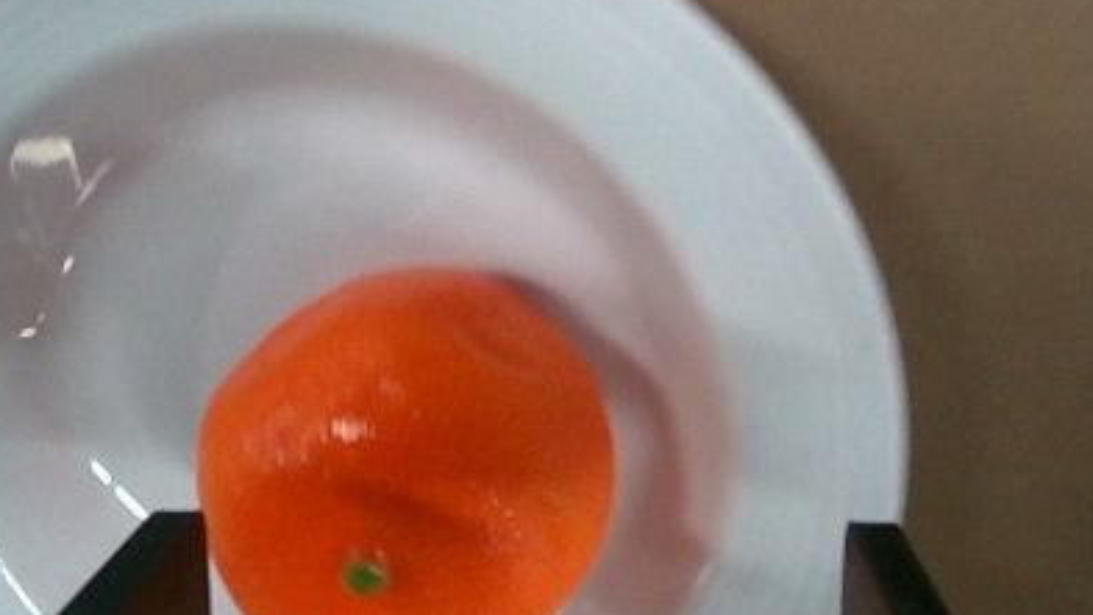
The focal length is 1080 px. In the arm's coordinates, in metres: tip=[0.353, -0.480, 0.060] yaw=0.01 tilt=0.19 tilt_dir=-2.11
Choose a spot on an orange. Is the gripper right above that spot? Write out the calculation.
Orange: pixel (404, 454)
Spot straight below the gripper: (540, 533)
Offset right in the image ≈ -0.021 m
Offset up in the image ≈ 0.016 m
Image right, in the arm's axes = (cos(yaw), sin(yaw)) = (cos(0.01), sin(0.01)) = (1.000, 0.010)
Image up, in the arm's axes = (-sin(yaw), cos(yaw)) = (-0.010, 1.000)
Move = offset right * image right + offset up * image up = -0.021 * (1.000, 0.010) + 0.016 * (-0.010, 1.000) = (-0.021, 0.016) m
Goal = tip + move = (0.353, -0.480) + (-0.021, 0.016) = (0.332, -0.464) m
Length of the move = sqrt((-0.021)^2 + 0.016^2) = 0.026 m
Lined up (within 0.02 m)? 0.026 >= 0.02, so no
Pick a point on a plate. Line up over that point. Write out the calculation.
Plate: pixel (193, 84)
Spot straight below the gripper: (540, 533)
Offset right in the image ≈ -0.069 m
Offset up in the image ≈ 0.068 m
Image right, in the arm's axes = (cos(yaw), sin(yaw)) = (cos(0.01), sin(0.01)) = (1.000, 0.010)
Image up, in the arm's axes = (-sin(yaw), cos(yaw)) = (-0.010, 1.000)
Move = offset right * image right + offset up * image up = -0.069 * (1.000, 0.010) + 0.068 * (-0.010, 1.000) = (-0.070, 0.067) m
Goal = tip + move = (0.353, -0.480) + (-0.070, 0.067) = (0.283, -0.413) m
Length of the move = sqrt((-0.070)^2 + 0.067^2) = 0.097 m
Lined up already (within 0.02 m)? 0.097 >= 0.02, so no
